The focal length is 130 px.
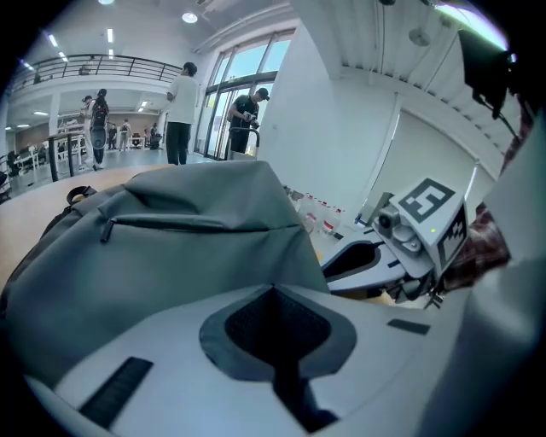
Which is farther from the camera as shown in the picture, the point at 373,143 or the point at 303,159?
the point at 303,159

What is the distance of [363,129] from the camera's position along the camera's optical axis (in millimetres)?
1519

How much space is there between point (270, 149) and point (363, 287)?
9.232 feet

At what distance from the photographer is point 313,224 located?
81.12 inches

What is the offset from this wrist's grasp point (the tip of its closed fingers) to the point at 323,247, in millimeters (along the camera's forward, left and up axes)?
(1640, -731, -354)

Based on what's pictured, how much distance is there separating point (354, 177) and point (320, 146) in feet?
2.58

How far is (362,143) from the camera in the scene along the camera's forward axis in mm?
1598

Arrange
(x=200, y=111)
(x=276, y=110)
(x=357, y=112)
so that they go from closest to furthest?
(x=357, y=112), (x=276, y=110), (x=200, y=111)

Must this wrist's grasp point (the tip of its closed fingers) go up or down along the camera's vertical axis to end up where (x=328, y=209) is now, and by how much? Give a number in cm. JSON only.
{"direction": "up", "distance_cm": 21.2}

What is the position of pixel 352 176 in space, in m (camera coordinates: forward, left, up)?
(1.813, -1.293, 0.699)

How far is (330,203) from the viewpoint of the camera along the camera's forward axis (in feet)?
6.95

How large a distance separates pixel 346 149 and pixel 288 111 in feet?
4.41

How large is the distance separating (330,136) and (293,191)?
116.9cm

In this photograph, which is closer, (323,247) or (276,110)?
(323,247)

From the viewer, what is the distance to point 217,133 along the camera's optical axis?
3.60 m

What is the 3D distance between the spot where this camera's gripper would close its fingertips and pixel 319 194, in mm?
2292

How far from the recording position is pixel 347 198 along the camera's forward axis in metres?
1.94

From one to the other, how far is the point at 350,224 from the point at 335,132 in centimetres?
156.0

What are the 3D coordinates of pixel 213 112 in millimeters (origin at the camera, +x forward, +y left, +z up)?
(3407, 1999, 3676)

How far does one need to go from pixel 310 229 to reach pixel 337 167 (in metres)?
1.12

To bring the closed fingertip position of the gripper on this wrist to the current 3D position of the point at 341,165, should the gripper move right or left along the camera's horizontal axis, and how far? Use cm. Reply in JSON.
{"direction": "right", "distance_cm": 112.6}

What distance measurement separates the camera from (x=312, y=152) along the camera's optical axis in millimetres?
2057

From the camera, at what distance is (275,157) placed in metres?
2.45

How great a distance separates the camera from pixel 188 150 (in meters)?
4.19

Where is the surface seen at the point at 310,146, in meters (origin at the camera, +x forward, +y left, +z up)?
(2.043, -0.683, 1.298)

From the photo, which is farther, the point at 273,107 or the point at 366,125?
the point at 273,107

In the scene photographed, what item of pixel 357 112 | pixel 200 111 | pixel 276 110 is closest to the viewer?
pixel 357 112
